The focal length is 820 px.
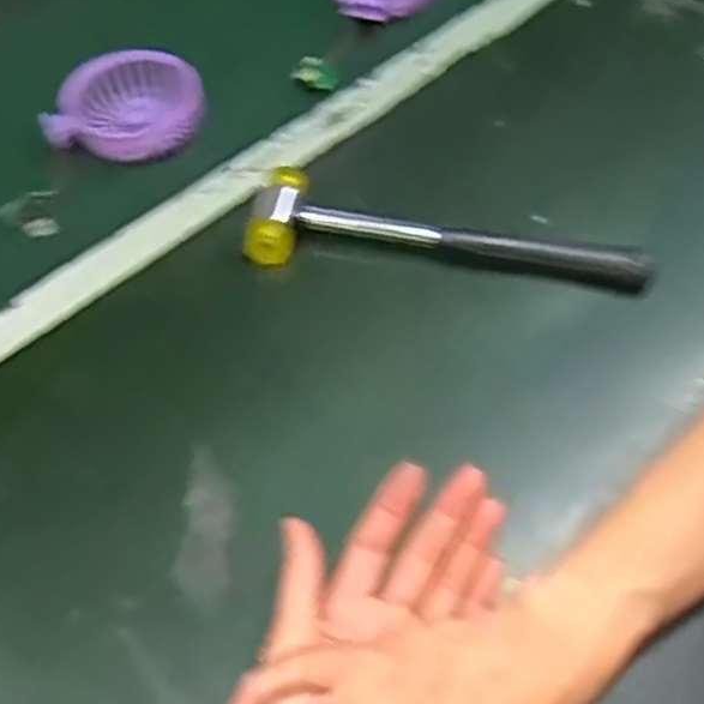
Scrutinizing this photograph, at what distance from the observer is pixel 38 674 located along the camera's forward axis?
38.5 cm

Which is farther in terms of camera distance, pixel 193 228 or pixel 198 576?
pixel 193 228

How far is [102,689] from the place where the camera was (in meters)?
0.381

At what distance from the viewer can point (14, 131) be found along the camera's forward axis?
57.3 cm

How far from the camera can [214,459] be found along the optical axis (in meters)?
0.434

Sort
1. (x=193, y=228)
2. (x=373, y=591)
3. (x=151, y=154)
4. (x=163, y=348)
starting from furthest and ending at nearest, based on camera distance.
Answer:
(x=151, y=154) > (x=193, y=228) > (x=163, y=348) > (x=373, y=591)

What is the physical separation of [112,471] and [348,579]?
0.139 meters

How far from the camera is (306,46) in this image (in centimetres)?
65.7

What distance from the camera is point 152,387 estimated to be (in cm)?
45.0

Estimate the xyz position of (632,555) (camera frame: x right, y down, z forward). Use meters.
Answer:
(0.130, 0.094, 0.377)

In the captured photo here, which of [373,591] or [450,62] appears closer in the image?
[373,591]

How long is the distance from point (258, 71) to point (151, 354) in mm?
332

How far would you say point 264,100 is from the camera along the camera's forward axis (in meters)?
0.692

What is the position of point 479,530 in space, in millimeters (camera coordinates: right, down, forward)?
(59, 82, 380)

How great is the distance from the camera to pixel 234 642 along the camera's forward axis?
0.392m

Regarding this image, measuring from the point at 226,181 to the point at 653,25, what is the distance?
350 mm

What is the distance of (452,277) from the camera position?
500mm

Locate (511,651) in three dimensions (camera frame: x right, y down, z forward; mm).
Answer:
(67, 124, 343)

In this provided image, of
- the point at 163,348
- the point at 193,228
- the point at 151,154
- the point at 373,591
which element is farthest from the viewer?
the point at 151,154

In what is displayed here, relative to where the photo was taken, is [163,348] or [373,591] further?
[163,348]

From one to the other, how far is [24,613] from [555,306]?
1.088 ft

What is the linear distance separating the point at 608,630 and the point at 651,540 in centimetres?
5.3

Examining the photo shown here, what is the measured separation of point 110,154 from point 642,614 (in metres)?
0.447
